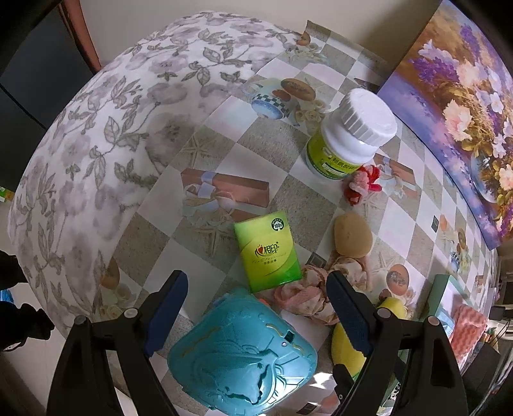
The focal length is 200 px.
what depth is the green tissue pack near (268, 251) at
6.4 inches
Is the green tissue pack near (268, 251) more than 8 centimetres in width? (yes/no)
no
